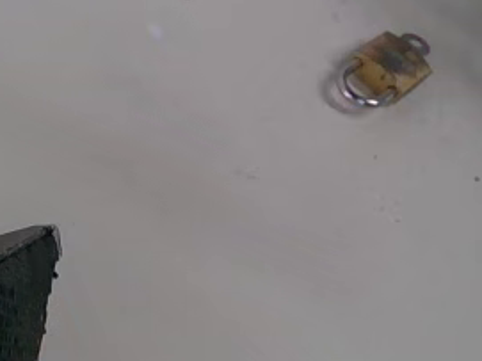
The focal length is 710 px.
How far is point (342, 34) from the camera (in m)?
0.252
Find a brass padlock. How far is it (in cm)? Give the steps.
Position in the image: (386, 72)
Edge pixels: (361, 45), (401, 99)
Apparent size = √((401 − 361)² + (99 − 45)²) = 67 px
True size ≈ 2.4 cm
Depth = focal length × true size / apparent size = 710 × 2.4 / 67 = 25.4 cm
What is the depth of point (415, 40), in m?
0.259
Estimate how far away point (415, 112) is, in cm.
24.0
